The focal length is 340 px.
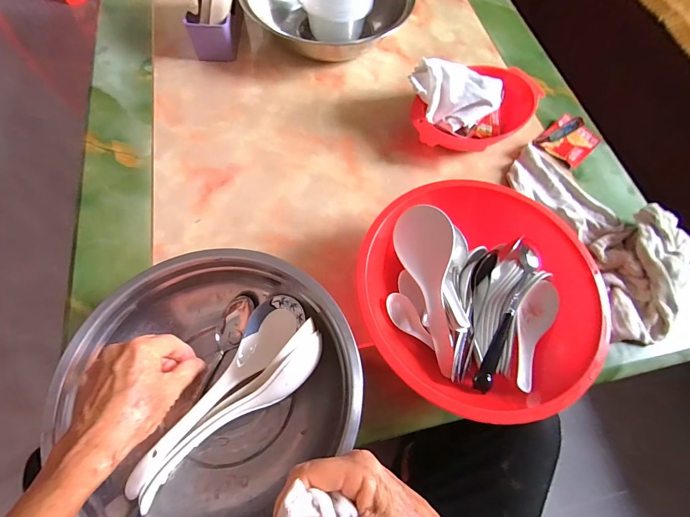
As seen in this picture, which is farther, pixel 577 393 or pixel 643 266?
pixel 643 266

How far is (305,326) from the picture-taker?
336 mm

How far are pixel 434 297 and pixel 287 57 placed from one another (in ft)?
1.588

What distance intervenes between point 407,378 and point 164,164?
42.4 centimetres

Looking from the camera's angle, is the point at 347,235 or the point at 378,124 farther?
the point at 378,124

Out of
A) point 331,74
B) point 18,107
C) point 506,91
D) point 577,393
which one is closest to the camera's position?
point 577,393

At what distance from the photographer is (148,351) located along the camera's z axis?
28.0cm

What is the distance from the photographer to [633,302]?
40.2cm

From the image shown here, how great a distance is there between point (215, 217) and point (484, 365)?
36.4 cm

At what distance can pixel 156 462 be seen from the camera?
29.6 centimetres

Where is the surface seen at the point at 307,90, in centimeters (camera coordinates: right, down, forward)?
(-6.0, -27.1, 54.6)

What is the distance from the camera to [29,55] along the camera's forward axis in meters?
1.487

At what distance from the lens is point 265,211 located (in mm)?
453

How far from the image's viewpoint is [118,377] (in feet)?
0.857

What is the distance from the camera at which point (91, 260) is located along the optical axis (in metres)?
0.409

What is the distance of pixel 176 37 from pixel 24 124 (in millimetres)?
929

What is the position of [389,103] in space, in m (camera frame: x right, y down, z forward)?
(0.071, -0.248, 0.542)

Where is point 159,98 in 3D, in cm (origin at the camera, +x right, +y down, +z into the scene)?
(-28.6, -24.7, 52.4)

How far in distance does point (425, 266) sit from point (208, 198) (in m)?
0.297

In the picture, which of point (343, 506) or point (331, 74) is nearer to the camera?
point (343, 506)

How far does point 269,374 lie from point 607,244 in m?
0.437

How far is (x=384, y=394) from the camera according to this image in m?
0.367

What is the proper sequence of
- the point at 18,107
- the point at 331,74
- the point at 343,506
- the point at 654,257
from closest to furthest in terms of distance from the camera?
1. the point at 343,506
2. the point at 654,257
3. the point at 331,74
4. the point at 18,107
